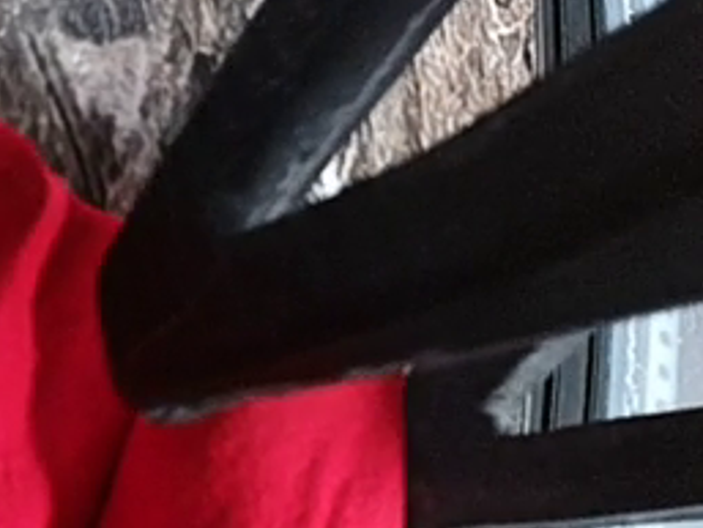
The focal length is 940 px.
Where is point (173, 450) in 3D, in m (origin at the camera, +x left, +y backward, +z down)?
(0.016, -0.081, 0.017)

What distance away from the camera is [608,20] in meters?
0.275

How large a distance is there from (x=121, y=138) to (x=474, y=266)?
0.062m

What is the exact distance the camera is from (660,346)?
289 mm

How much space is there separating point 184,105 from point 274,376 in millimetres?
57

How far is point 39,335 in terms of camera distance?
0.084 m

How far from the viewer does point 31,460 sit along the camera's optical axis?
8.1cm

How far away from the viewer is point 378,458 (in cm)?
9.6

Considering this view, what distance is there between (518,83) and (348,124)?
0.146m

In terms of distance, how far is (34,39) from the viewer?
95mm

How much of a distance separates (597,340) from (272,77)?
19.6cm

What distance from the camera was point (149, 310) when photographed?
0.242 ft

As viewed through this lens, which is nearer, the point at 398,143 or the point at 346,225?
the point at 346,225

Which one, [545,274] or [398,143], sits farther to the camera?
[398,143]

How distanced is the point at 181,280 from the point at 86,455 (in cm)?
2.5

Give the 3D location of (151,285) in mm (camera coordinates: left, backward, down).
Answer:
(16, -74, 2)

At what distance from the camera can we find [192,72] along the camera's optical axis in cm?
11.6

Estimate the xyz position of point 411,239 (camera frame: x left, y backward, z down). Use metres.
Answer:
(-0.004, -0.059, -0.002)

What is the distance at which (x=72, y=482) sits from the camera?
0.084 metres
